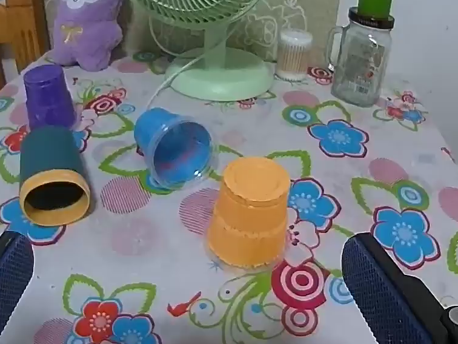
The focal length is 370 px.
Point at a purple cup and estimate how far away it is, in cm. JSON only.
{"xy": [49, 96], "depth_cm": 43.9}
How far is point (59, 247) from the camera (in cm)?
31.6
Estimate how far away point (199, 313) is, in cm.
26.4
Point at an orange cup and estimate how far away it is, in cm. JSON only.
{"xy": [251, 210], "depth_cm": 26.5}
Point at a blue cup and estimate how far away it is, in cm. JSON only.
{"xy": [174, 148], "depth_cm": 42.0}
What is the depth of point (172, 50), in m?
0.704
